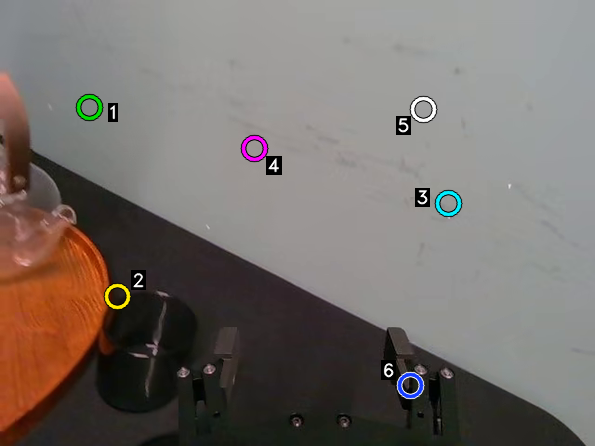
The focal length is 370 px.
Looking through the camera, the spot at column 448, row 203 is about 38.6 cm away.
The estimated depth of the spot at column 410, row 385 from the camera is 14.8 cm.
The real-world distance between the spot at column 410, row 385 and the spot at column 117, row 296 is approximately 30.3 cm.
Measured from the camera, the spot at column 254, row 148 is 43.9 cm away.
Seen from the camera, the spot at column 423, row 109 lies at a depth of 36.6 cm.
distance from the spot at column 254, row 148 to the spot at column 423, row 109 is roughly 19.5 cm
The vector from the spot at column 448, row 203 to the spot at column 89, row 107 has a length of 48.5 cm.
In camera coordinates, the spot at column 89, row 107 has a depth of 50.4 cm.
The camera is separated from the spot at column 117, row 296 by 35.4 cm.
